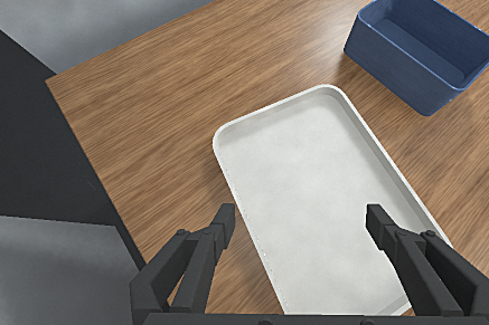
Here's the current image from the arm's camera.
### Q: how far are the fingertips from the bin @ (424, 41) (centimeters)?
42.8 centimeters

### Q: how far are the fingertips from the tray @ (319, 202) (centimeters)?
15.3 centimeters

### Q: how far are the fingertips from the surface at (237, 72) (centimeters)?
29.0 centimeters

### Q: how far are the fingertips from the surface at (85, 118) (centimeters)?
35.5 centimeters

### Q: how far are the fingertips from the surface at (329, 264) (centimeters)?
15.8 centimeters

